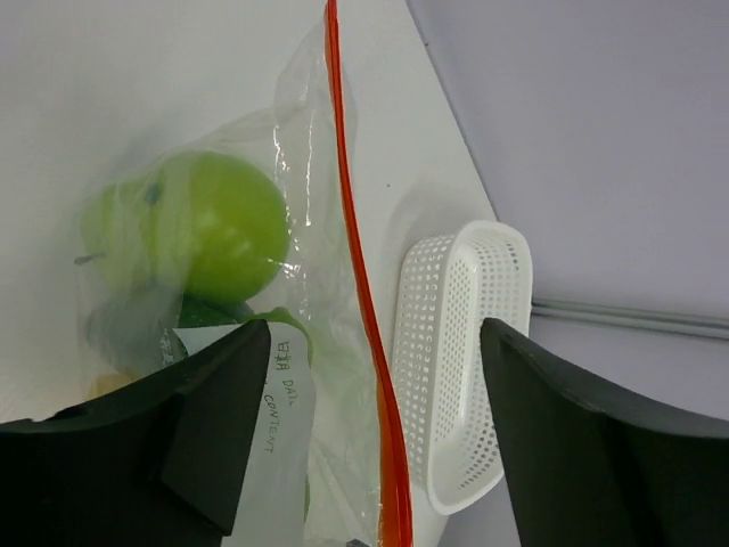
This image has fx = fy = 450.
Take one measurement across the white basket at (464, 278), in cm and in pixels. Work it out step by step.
True size ≈ 33.9 cm
Edge pixels: (442, 513), (472, 222)
Apparent size = sqrt((472 - 442)^2 + (513 - 222)^2) = 293 px
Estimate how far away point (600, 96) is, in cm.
52.9
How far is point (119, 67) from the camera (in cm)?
30.9
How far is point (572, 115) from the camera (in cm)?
56.6
